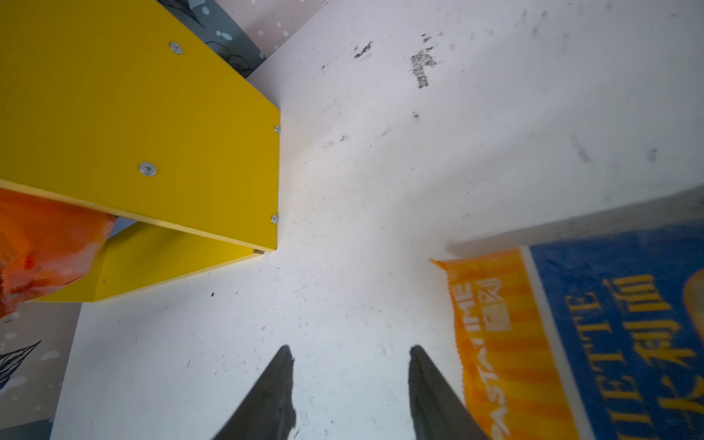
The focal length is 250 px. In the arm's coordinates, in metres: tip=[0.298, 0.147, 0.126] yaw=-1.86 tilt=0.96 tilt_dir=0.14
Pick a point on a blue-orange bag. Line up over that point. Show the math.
Blue-orange bag: at (571, 323)
Where the gripper would land: (425, 339)
Gap right in the picture ~ 0.081 m
Gap up in the picture ~ 0.011 m
Picture right, in the arm's axes = (cos(yaw), sin(yaw)) = (cos(-1.86), sin(-1.86)) = (-0.285, -0.958)
Picture up, in the arm's axes = (-sin(yaw), cos(yaw)) = (0.958, -0.285)
Move = gap right * picture right + gap up * picture up = 0.081 * (-0.285, -0.958) + 0.011 * (0.958, -0.285) = (-0.013, -0.081) m
Goal = tip + move = (0.298, 0.147) + (-0.013, -0.081) = (0.285, 0.066) m
Length of the move = sqrt((-0.013)**2 + (-0.081)**2) = 0.082 m
Lined up before moving (within 0.02 m)? 0.082 >= 0.02, so no
